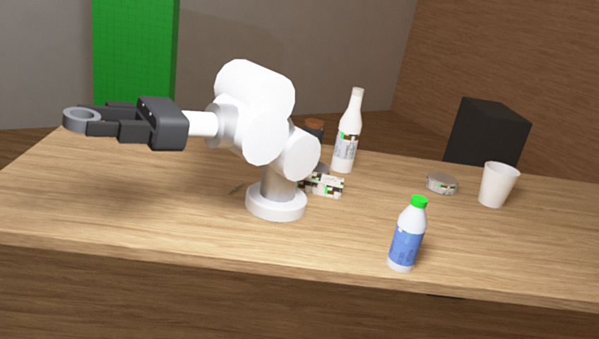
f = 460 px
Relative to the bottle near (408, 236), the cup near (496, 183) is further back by 0.337 metres.
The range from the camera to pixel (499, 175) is 1.181 metres.
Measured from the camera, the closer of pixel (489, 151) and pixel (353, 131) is pixel (353, 131).
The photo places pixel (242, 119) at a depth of 0.776 metres.
